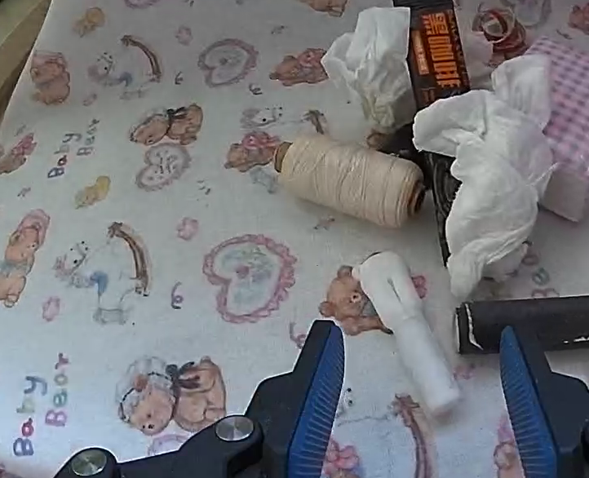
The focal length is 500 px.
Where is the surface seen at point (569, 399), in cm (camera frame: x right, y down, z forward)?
(5.0, 3.1, 8.1)

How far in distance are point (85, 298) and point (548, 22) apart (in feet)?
0.883

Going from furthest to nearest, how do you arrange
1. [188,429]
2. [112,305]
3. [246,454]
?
[112,305], [188,429], [246,454]

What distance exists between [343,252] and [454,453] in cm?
7.7

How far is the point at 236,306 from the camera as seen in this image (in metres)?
0.166

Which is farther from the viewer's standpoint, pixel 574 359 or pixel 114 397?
pixel 114 397

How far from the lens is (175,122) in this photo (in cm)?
23.1

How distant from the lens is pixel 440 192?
15.8cm

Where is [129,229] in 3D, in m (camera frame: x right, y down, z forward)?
(-0.067, -0.003, 0.196)

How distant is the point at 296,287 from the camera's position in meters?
0.166

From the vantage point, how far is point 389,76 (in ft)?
0.563

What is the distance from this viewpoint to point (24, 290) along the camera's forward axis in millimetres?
187

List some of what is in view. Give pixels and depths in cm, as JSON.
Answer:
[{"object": "white tube", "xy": [411, 331], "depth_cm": 14.3}, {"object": "black wrapper", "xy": [440, 50], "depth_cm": 16.0}, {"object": "cloth-draped chair seat", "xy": [112, 183], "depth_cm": 21.4}]

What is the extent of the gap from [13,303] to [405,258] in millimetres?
158

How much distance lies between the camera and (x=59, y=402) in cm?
15.5

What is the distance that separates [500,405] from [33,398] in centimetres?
15.6

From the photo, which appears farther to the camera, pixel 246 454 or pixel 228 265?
pixel 228 265

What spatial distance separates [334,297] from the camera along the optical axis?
0.530ft
